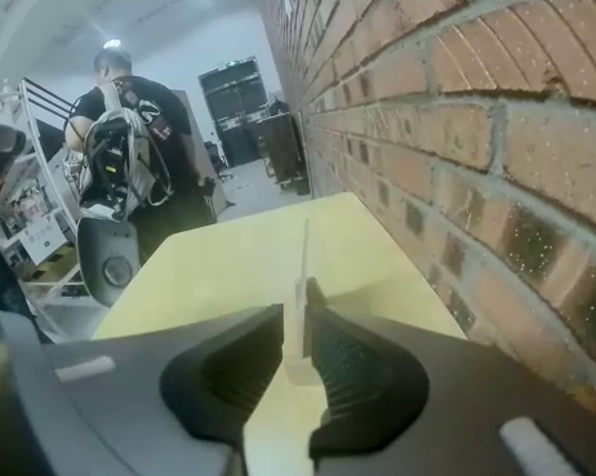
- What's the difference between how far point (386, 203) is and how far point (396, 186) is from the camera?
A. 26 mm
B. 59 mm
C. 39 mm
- B.
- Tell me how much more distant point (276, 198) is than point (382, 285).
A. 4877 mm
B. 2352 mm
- B.
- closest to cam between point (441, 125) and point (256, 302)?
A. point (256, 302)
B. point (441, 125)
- B.
